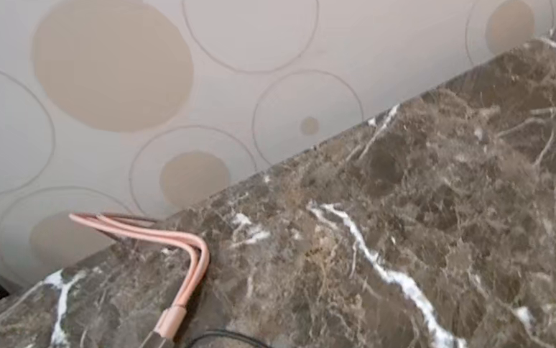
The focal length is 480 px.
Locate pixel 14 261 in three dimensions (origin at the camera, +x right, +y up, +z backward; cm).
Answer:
(-20.8, -6.9, -50.7)

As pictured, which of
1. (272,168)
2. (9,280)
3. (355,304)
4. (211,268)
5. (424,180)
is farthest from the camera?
(9,280)

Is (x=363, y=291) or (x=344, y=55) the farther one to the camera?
(x=344, y=55)

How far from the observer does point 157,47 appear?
43.1 centimetres

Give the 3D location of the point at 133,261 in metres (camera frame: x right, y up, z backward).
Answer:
(-0.094, -0.058, -0.398)

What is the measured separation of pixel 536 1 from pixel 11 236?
513 mm

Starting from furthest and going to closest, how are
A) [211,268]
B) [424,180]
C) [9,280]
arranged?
[9,280] → [211,268] → [424,180]

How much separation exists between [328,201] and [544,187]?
0.148m

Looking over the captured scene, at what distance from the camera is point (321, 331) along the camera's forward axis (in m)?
0.261

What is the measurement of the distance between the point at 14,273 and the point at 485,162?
417 mm

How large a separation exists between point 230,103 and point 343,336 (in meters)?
0.257

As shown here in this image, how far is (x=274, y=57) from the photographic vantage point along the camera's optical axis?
0.442 metres

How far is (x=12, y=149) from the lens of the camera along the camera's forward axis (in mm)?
461

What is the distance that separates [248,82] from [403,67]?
0.469 feet

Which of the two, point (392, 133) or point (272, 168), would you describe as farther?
point (272, 168)

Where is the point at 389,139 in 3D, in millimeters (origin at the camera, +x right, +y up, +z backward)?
(85, 24, -365)

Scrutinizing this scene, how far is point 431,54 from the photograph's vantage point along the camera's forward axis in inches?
17.87

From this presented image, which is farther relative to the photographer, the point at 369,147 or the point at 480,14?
the point at 480,14

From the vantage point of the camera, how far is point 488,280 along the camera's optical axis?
0.229m

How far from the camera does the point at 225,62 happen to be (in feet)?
1.450

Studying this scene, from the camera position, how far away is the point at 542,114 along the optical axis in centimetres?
30.3

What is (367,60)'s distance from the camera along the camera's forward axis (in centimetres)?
45.2

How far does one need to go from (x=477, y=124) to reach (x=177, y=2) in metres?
0.247
